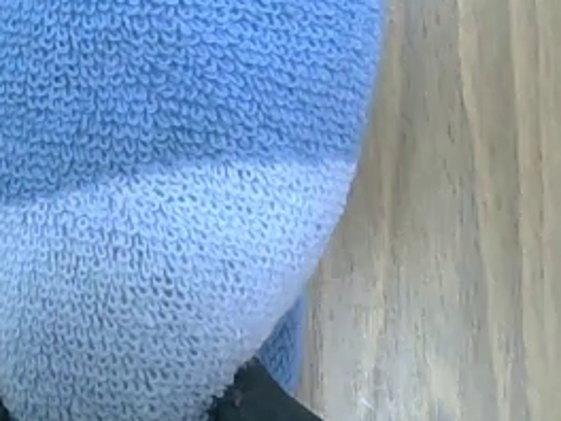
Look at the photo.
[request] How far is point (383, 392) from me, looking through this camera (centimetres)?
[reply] 16.5 centimetres.
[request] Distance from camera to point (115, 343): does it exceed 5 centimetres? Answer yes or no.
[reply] Yes.
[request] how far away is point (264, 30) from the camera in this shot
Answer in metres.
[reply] 0.103 metres.
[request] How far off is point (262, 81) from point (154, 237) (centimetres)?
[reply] 2.3 centimetres.
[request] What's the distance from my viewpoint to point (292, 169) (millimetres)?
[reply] 108 millimetres.
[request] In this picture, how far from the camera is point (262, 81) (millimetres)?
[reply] 104 millimetres.
